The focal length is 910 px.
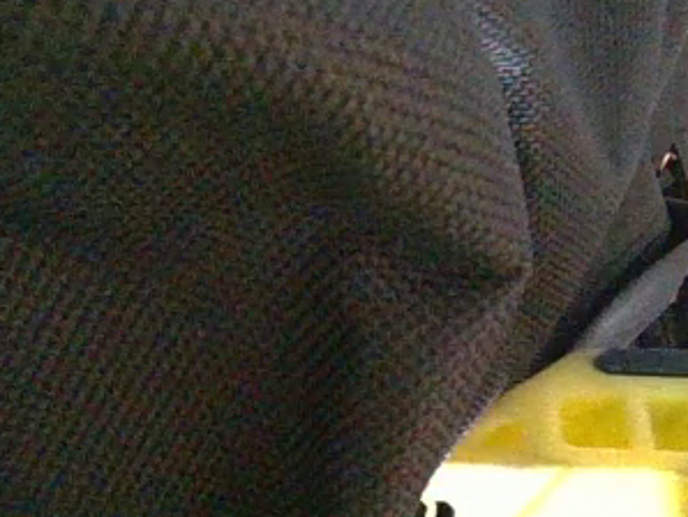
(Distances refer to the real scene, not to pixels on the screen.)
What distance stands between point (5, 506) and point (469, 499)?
6.9cm

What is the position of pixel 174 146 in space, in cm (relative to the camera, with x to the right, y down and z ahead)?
(-1.5, -1.0, 7.9)

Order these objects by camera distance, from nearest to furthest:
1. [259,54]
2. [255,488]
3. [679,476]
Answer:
[259,54] → [255,488] → [679,476]

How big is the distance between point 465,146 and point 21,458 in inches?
2.07

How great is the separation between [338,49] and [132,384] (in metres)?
0.037

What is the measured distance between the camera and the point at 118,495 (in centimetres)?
8.9

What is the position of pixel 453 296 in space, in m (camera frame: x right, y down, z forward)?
(0.011, 0.004, 0.095)

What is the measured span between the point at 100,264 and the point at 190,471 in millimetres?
25

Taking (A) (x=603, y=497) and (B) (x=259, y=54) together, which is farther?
(A) (x=603, y=497)

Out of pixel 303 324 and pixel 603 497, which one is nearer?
pixel 303 324

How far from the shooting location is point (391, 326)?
0.304ft

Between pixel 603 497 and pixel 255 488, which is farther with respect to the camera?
pixel 603 497

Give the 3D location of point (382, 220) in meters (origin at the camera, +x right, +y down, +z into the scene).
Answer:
(0.004, -0.004, 0.089)

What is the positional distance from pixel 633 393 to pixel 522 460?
2.3 centimetres

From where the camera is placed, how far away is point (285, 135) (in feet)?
0.270

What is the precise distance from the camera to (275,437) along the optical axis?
0.316ft

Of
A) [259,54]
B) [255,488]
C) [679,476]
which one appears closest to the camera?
[259,54]

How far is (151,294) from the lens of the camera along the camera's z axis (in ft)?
0.284

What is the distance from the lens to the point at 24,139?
72mm

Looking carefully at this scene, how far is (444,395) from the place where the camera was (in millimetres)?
95

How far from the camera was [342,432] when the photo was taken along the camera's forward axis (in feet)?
0.310

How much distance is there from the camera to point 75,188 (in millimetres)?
77
